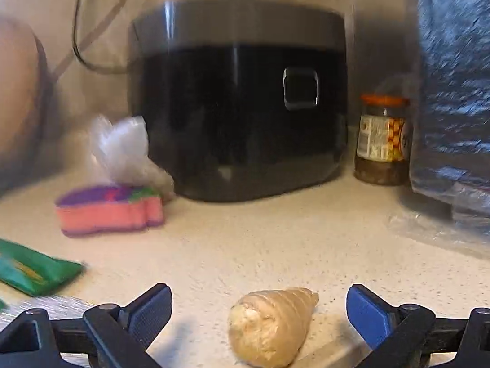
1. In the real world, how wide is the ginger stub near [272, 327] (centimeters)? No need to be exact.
4cm.
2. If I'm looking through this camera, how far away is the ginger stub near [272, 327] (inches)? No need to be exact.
5in.
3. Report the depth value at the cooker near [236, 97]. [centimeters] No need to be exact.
32cm.
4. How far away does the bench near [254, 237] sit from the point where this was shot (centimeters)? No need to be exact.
28cm.
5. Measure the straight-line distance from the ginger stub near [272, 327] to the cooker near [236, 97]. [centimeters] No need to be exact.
25cm.
